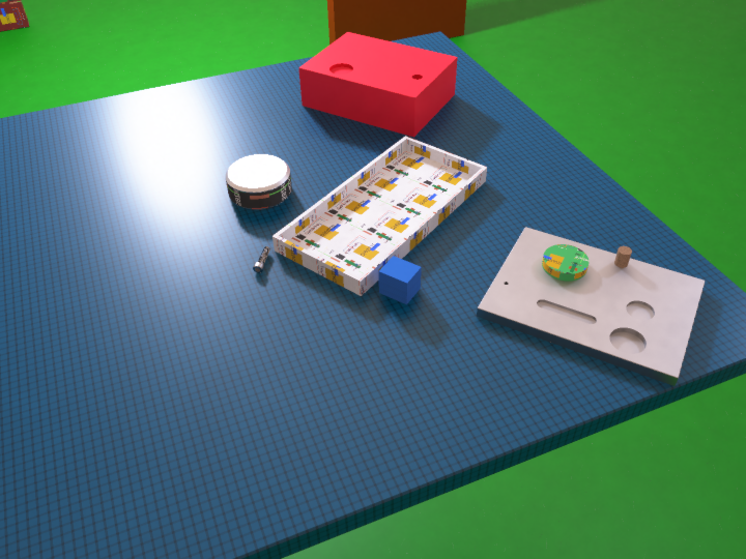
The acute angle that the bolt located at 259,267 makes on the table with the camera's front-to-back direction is 12°.
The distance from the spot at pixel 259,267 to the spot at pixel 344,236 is 11.5 centimetres.
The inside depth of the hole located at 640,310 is 0.4 centimetres.
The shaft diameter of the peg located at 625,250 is 1.5 centimetres.
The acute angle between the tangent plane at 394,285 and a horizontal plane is 90°.
